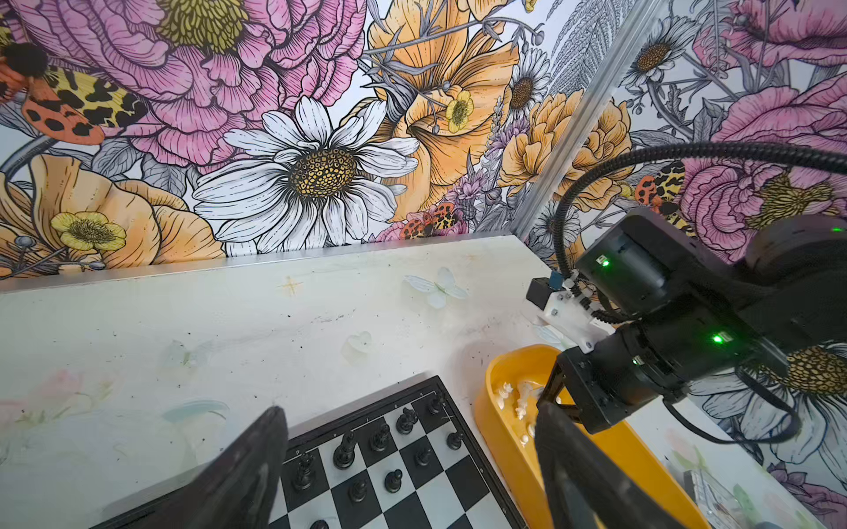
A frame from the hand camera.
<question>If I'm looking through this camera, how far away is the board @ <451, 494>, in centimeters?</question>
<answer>28.9 cm</answer>
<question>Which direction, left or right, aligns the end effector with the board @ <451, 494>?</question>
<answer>right</answer>
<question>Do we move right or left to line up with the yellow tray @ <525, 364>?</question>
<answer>right</answer>
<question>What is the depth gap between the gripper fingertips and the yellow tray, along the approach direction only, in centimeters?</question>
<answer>24.4 cm</answer>
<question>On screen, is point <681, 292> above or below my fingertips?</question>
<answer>above</answer>
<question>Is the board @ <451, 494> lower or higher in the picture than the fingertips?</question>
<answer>lower</answer>
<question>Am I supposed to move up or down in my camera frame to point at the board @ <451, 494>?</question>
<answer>down</answer>
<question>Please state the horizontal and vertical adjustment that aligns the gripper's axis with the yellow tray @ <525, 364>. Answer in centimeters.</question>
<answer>right by 16.1 cm, then down by 22.8 cm</answer>
